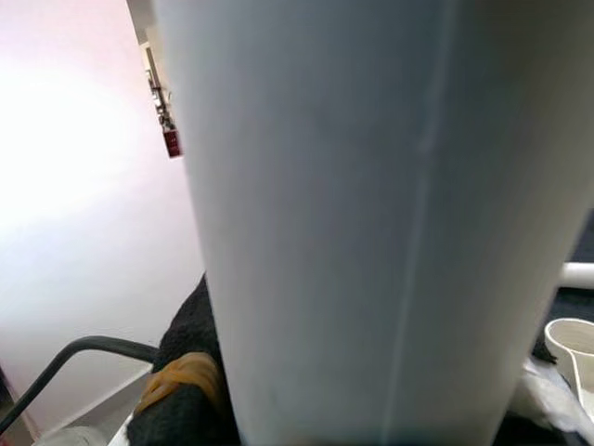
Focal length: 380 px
I'm trying to figure out how much farther back the spot at column 191, row 406 is than the spot at column 441, row 57. Any idea?
a. 0.020 metres b. 0.042 metres
Answer: a
How far away does the spot at column 184, row 430 sit from the point where this was shot?
a. 0.063 metres b. 0.096 metres
Answer: a
In this picture, how far from the camera is the leg at column 371, row 214?
a. 0.024 metres b. 0.096 metres c. 0.048 metres
Answer: c
Estimate how far from the lens the spot at column 495, row 268 is.
a. 0.006 metres b. 0.051 metres c. 0.012 metres d. 0.024 metres
Answer: b
What's the depth to the spot at column 323, row 360?
a. 0.025 metres b. 0.058 metres c. 0.038 metres
Answer: b
Compute the depth of the spot at column 426, row 41 in camera coordinates.
a. 0.029 metres b. 0.044 metres
Answer: b
What's the range from the camera to the spot at column 572, row 211?
a. 0.052 metres b. 0.033 metres
Answer: a
